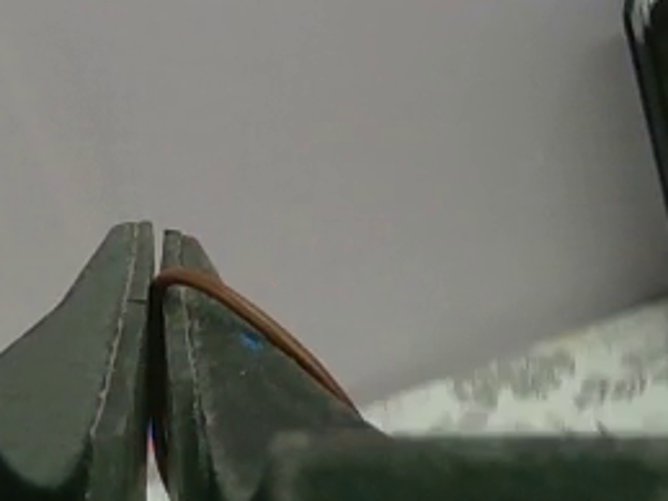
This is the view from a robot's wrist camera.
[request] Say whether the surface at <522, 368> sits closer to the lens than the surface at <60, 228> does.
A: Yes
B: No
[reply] B
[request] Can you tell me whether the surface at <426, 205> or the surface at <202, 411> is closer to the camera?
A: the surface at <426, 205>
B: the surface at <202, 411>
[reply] B
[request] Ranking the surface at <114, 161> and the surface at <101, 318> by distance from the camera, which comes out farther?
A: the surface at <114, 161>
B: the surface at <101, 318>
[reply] A
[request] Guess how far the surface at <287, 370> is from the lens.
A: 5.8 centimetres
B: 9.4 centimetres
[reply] B
